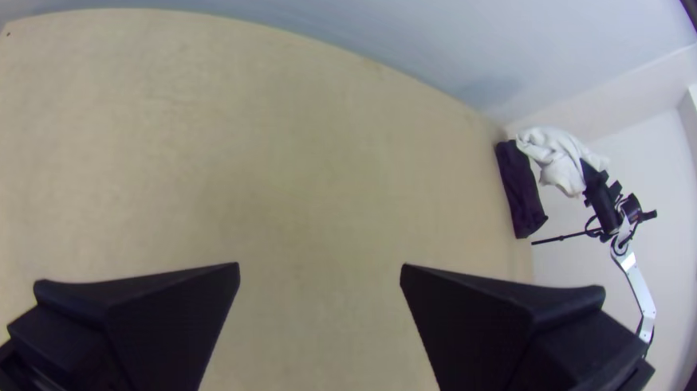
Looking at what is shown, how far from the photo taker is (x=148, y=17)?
0.699 ft

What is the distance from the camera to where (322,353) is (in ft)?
0.828

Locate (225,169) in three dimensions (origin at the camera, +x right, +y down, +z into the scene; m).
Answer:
(-0.116, -0.026, 0.241)

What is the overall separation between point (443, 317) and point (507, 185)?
690mm

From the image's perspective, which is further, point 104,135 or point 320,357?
point 320,357

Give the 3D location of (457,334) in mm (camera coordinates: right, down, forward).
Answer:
(33, 40, 69)

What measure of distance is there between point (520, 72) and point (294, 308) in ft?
2.887

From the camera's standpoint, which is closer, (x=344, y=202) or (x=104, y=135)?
(x=104, y=135)

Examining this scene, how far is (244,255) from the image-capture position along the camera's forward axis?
0.766 feet

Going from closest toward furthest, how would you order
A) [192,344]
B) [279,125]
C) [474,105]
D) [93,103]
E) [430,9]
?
[192,344] < [93,103] < [279,125] < [430,9] < [474,105]

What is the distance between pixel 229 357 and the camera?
19.8 centimetres

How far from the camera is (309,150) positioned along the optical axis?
306 millimetres

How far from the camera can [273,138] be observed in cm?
28.0

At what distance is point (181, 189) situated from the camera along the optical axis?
0.694ft

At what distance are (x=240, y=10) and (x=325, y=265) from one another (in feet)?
1.466

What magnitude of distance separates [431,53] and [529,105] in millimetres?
591

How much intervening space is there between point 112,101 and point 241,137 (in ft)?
0.475

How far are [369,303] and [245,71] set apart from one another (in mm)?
308

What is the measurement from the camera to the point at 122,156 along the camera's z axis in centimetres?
18.1

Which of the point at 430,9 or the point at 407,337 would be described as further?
the point at 430,9

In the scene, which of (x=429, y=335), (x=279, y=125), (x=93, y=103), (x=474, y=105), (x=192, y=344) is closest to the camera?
(x=192, y=344)

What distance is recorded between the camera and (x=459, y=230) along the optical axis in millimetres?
456

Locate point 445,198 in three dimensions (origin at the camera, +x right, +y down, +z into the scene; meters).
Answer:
(0.165, 0.005, 0.448)
